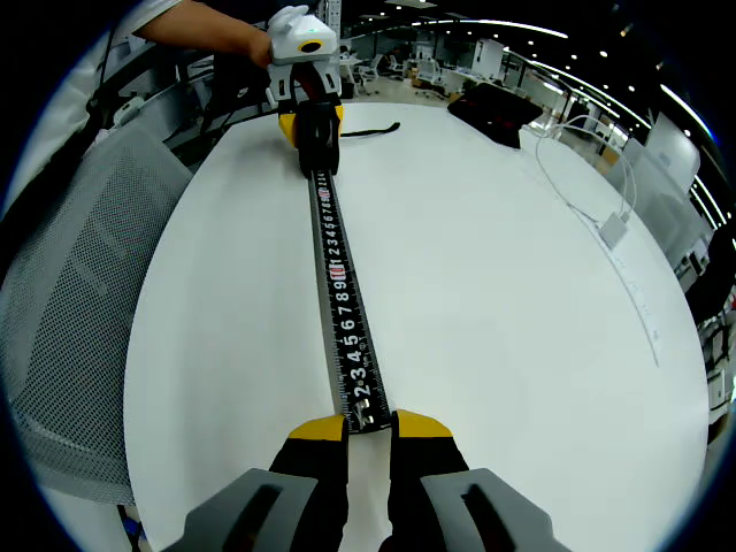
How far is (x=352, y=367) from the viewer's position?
13.0 cm

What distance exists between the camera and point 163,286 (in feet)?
0.540

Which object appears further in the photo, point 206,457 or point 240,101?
point 240,101

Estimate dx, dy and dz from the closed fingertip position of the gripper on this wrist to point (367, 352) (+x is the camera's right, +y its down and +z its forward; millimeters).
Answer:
(-6, -27, 12)

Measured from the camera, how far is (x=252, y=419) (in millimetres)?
121

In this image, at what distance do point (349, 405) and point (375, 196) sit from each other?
0.647 feet

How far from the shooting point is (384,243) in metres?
0.200

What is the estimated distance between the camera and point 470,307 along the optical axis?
0.171 metres

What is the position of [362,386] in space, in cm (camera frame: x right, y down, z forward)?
(-0.5, 5.0, 12.3)

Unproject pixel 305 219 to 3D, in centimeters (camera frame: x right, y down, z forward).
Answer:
(-6.1, -6.7, 21.1)

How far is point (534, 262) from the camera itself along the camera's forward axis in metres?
0.202

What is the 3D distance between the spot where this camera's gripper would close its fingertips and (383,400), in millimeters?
9

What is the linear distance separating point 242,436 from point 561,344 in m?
0.248

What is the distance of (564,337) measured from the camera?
0.160 metres

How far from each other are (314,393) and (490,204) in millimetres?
262

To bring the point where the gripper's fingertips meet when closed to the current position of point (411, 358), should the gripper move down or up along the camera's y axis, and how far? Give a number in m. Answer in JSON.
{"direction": "up", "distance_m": 0.020}

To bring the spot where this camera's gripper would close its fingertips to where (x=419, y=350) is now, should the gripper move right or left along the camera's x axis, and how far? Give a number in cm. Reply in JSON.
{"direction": "right", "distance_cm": 2.7}

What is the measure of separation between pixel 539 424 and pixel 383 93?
4111 mm

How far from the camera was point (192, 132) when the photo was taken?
2.297ft

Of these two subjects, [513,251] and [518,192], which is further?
[518,192]

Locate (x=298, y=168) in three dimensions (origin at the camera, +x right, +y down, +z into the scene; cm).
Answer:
(-9.0, -15.4, 26.4)

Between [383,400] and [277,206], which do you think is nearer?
[383,400]

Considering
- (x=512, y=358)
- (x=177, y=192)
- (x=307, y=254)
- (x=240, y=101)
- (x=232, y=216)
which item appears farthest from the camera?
(x=240, y=101)

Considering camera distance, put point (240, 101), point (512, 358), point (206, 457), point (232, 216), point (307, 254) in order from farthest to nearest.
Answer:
point (240, 101), point (232, 216), point (307, 254), point (512, 358), point (206, 457)

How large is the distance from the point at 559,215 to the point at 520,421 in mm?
287

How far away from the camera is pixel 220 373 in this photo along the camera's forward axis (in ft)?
0.438

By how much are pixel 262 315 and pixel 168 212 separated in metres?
0.247
